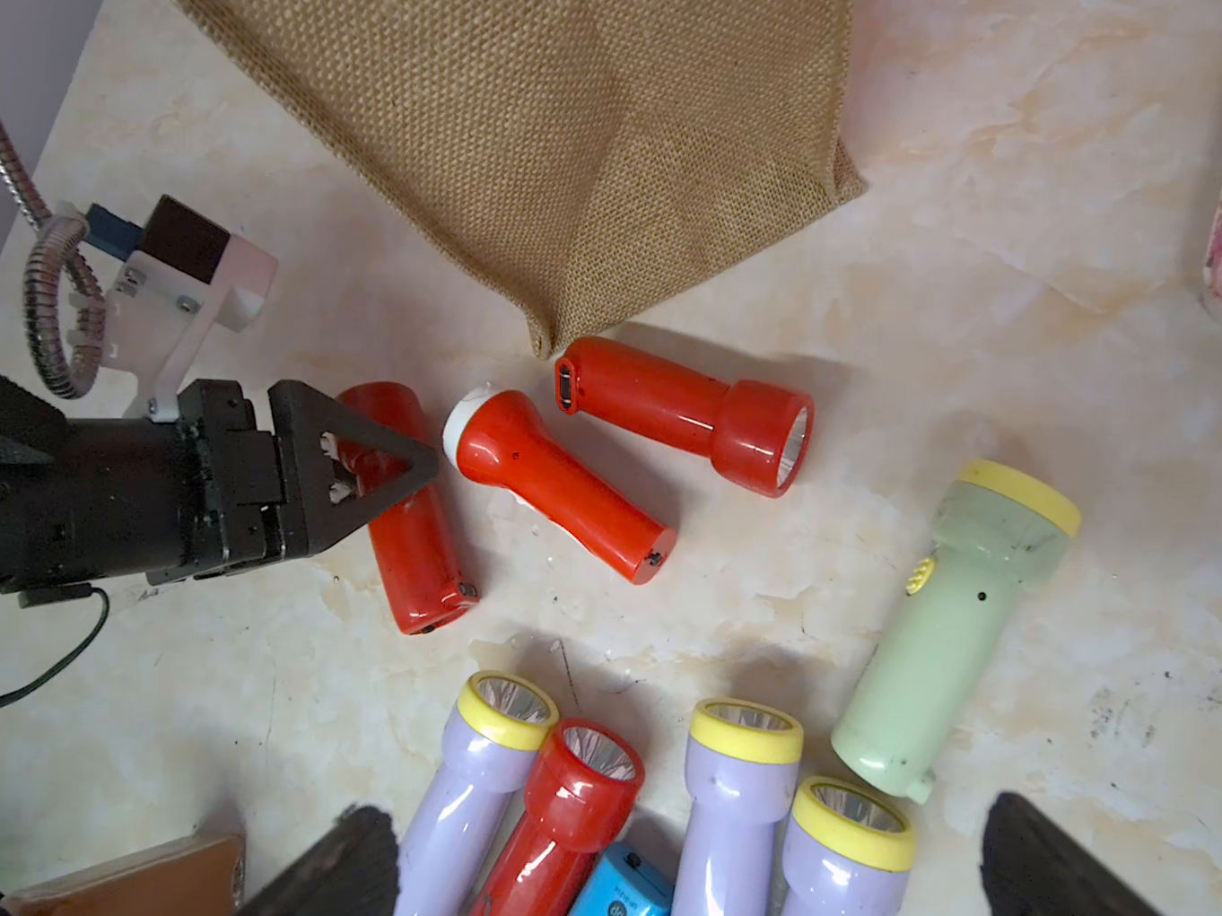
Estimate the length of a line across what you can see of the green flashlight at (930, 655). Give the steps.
Real span ≈ 12.2 cm
Endpoints: (862, 777), (1032, 477)
Span in the image = √((1032 − 862)² + (777 − 477)²) = 345 px
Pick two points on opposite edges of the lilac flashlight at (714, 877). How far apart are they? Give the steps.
Real span ≈ 3.5 cm
Endpoints: (679, 872), (769, 887)
Span in the image = √((769 − 679)² + (887 − 872)²) = 91 px
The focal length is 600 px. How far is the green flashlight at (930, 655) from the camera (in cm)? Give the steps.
Distance from the camera = focal length × real span ÷ span in the image = 600 × 12.2 ÷ 345 = 21.2 cm
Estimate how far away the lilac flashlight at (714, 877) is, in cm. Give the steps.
Distance from the camera = focal length × real span ÷ span in the image = 600 × 3.5 ÷ 91 = 23.1 cm
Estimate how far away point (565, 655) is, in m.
0.303
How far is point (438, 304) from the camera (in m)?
0.363
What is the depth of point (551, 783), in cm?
24.9
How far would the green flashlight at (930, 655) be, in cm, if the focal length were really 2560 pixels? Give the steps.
Distance from the camera = focal length × real span ÷ span in the image = 2560 × 12.2 ÷ 345 = 90.5 cm
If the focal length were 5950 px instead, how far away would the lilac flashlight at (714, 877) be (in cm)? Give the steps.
Distance from the camera = focal length × real span ÷ span in the image = 5950 × 3.5 ÷ 91 = 228.8 cm
